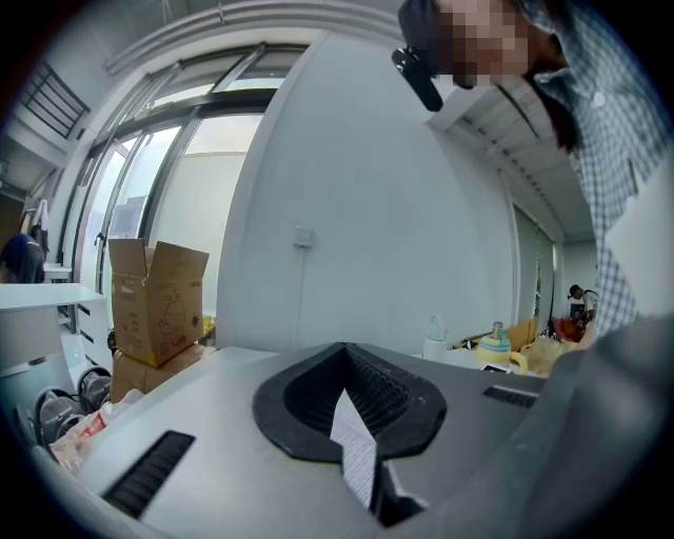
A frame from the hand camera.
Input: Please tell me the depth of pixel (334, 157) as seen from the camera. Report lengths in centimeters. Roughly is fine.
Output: 76 cm
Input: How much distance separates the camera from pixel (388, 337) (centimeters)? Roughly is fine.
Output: 76 cm
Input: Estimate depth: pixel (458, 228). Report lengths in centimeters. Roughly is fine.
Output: 91 cm
